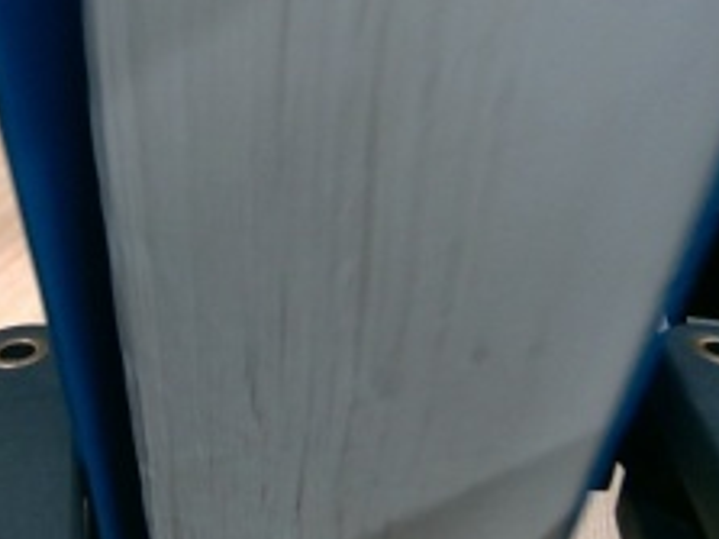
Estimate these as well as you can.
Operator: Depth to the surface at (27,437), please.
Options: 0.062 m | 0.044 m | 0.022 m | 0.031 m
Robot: 0.062 m
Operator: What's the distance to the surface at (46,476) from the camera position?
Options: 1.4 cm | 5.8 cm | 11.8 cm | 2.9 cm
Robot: 5.8 cm
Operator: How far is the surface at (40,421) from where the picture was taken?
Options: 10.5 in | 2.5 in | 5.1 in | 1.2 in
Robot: 2.5 in
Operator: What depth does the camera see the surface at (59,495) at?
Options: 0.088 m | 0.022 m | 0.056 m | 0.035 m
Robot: 0.056 m
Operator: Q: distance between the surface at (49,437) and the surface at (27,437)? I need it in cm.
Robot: 0.2 cm
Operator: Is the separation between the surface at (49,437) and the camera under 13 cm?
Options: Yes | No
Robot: Yes
